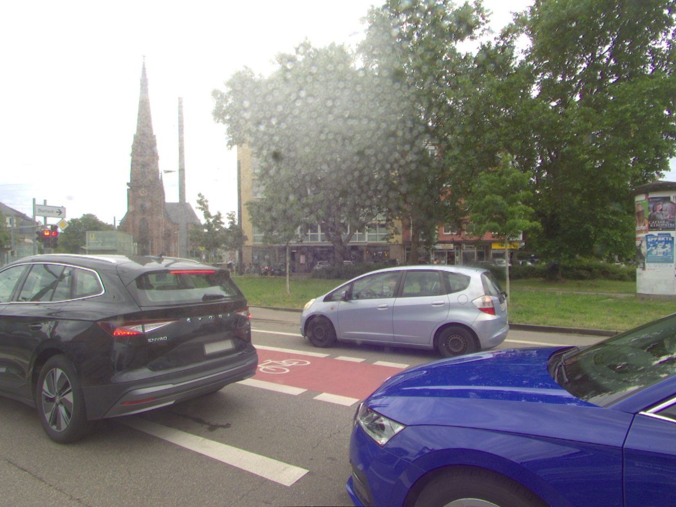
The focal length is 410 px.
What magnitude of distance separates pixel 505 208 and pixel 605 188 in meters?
15.3

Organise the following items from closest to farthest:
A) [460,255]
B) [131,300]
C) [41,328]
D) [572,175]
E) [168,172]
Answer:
1. [131,300]
2. [41,328]
3. [168,172]
4. [572,175]
5. [460,255]

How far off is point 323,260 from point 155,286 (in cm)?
4853

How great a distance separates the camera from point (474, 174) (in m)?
25.1

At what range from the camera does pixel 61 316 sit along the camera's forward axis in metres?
3.52

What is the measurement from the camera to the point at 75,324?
339 cm

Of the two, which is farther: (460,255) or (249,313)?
(460,255)

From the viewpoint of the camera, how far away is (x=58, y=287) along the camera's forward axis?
3.92 meters

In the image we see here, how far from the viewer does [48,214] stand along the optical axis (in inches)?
745

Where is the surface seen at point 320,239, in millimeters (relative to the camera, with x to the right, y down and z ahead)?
(-2128, -1610, 49758)

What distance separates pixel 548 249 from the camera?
24.5 meters

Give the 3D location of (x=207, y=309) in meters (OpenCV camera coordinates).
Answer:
(-1.19, 0.48, 3.72)

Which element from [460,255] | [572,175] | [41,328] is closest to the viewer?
[41,328]

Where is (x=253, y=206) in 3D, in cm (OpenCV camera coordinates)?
(-860, -453, 4180)

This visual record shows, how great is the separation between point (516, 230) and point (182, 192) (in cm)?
1740

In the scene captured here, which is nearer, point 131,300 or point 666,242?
point 131,300

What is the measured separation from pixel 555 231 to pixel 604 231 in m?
4.23

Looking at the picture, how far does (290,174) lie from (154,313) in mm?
16053

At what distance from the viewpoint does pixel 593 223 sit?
23609mm

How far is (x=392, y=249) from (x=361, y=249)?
3.84m

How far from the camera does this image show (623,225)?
2295cm

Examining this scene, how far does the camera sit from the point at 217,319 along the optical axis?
3.94 metres
